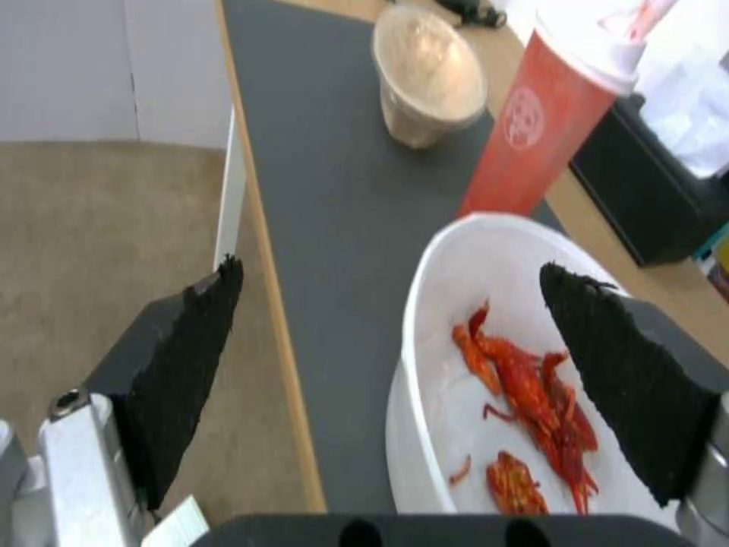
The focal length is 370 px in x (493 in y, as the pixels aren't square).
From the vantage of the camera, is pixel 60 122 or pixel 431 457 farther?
pixel 60 122

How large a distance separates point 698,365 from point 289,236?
29.4 centimetres

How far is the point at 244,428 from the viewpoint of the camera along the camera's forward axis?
0.91 metres

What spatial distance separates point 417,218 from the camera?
396mm

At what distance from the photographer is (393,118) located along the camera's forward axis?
0.42 metres

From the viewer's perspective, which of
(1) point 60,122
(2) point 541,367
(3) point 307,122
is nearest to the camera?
(2) point 541,367

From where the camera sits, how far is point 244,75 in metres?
0.41

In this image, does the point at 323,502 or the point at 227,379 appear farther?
the point at 227,379

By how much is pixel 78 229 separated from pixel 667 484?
1.37 m

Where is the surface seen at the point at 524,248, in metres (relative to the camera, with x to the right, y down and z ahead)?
(0.130, -0.015, 0.299)

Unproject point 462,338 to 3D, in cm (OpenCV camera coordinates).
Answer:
(8.5, 4.3, 32.1)

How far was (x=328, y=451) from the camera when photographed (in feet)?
0.83

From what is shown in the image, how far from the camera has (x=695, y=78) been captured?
1.684 ft

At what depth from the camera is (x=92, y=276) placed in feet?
3.38

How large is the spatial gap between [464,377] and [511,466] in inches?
2.71

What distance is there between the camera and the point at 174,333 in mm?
83

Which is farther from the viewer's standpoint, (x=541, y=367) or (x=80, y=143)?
(x=80, y=143)

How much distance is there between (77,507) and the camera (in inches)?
2.10

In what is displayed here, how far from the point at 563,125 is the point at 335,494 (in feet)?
0.88

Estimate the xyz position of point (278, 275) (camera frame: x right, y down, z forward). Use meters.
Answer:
(-0.073, 0.001, 0.311)

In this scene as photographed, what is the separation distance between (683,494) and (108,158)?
4.987 feet

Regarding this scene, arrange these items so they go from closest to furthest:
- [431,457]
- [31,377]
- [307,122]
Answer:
[431,457]
[307,122]
[31,377]

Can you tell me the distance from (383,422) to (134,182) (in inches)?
49.59
